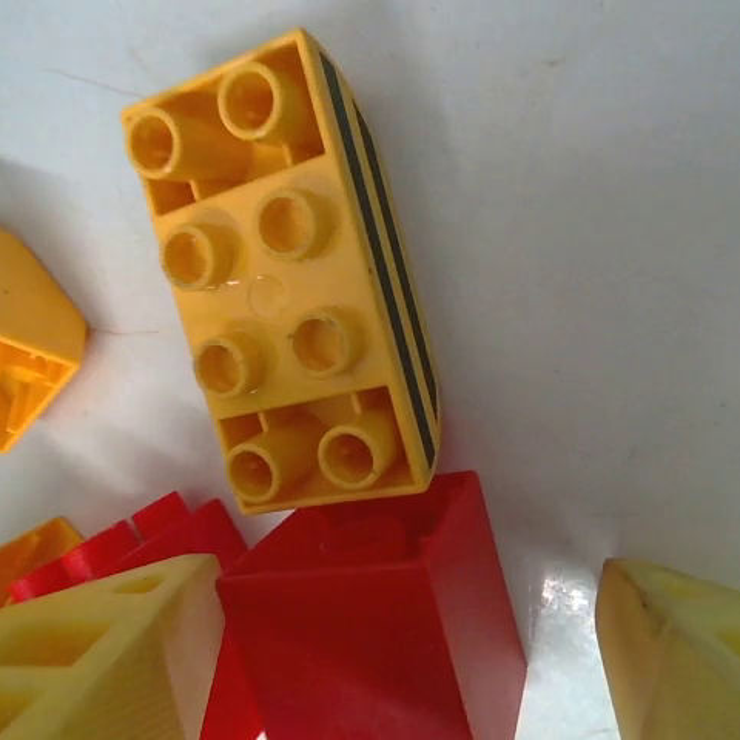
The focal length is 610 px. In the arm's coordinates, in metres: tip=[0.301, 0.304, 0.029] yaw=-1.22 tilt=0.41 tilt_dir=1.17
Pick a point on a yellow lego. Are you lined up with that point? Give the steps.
Yellow lego: at (253, 158)
Spot straight below the gripper: (411, 586)
Offset right in the picture ≈ -0.024 m
Offset up in the picture ≈ 0.064 m
Picture right, in the arm's axes = (cos(yaw), sin(yaw)) = (cos(-1.22), sin(-1.22)) = (0.344, -0.939)
Picture up, in the arm's axes = (-sin(yaw), cos(yaw)) = (0.939, 0.344)
Move = offset right × picture right + offset up × picture up = -0.024 × (0.344, -0.939) + 0.064 × (0.939, 0.344) = (0.052, 0.045) m
Target = tip + move = (0.301, 0.304) + (0.052, 0.045) = (0.353, 0.349) m
Distance to move = √(0.052² + 0.045²) = 0.069 m
Lined up (within 0.02 m)? 0.069 ≥ 0.02, so no
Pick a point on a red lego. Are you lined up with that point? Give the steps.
Red lego: at (369, 609)
Spot straight below the gripper: (411, 586)
Offset right in the picture ≈ 0.001 m
Offset up in the picture ≈ 0.007 m (as if seen from straight overhead; perspective puts the point's pixel below the landing spot)
Picture right, in the arm's axes = (cos(yaw), sin(yaw)) = (cos(-1.22), sin(-1.22)) = (0.344, -0.939)
Picture up, in the arm's axes = (-sin(yaw), cos(yaw)) = (0.939, 0.344)
Move = offset right × picture right + offset up × picture up = 0.001 × (0.344, -0.939) + 0.007 × (0.939, 0.344) = (0.007, 0.001) m
Target = tip + move = (0.301, 0.304) + (0.007, 0.001) = (0.308, 0.305) m
Distance to move = √(0.007² + 0.001²) = 0.007 m
Lined up (within 0.02 m)? 0.007 < 0.02, so yes
